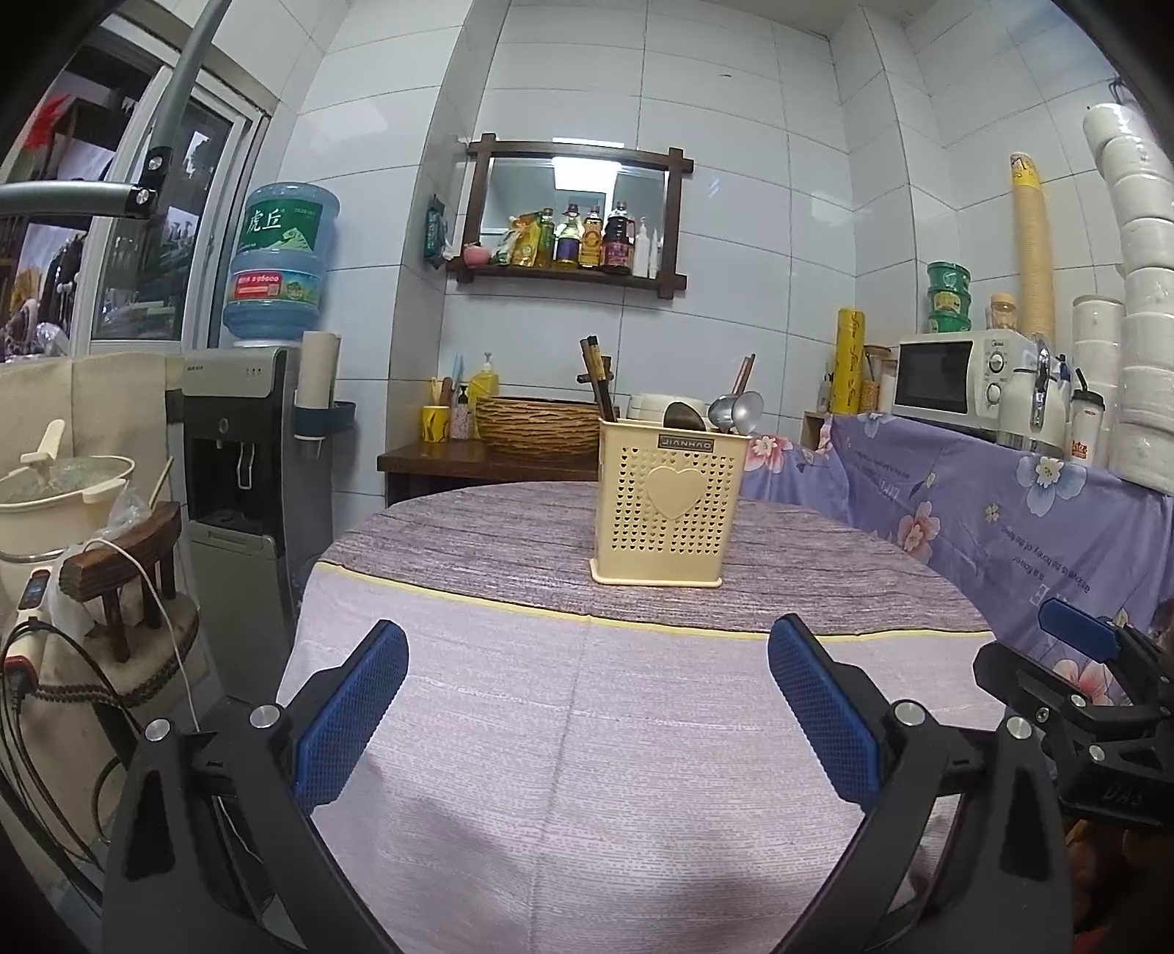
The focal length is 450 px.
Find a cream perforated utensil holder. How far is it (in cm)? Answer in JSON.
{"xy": [666, 501], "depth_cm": 41.1}
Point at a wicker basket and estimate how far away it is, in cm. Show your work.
Location: (515, 425)
Endpoints: (535, 456), (539, 398)
Span in pixels = sqrt((539 - 535)**2 + (456 - 398)**2) = 58 px
True span ~ 13.7 cm
Distance = focal length * true span / span in pixels = 450 * 13.7 / 58 = 106.3 cm
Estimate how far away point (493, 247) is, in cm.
130.9
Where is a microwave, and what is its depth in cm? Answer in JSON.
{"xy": [952, 376], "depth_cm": 82.7}
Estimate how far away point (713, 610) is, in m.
0.386
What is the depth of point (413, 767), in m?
0.182
